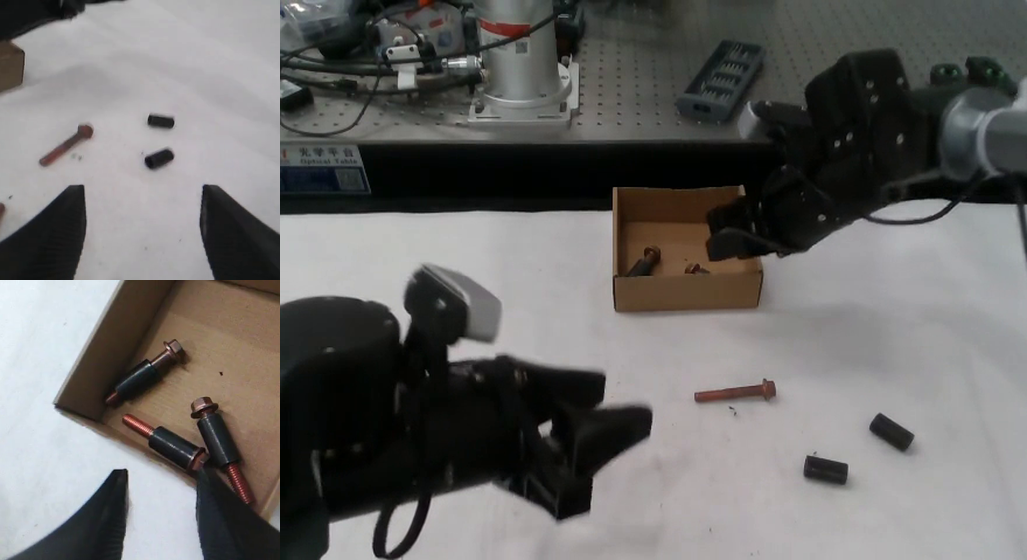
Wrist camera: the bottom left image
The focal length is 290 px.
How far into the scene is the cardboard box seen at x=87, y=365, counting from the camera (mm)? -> roughly 206 millimeters
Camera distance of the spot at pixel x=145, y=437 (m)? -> roughly 0.219 meters
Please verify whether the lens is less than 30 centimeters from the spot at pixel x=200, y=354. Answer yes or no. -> yes
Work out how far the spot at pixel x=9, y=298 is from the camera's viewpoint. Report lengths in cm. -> roughly 32.2 centimeters
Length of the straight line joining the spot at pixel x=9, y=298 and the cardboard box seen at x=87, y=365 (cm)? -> roughly 18.1 centimeters
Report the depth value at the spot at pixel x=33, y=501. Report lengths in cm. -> roughly 25.3 centimeters
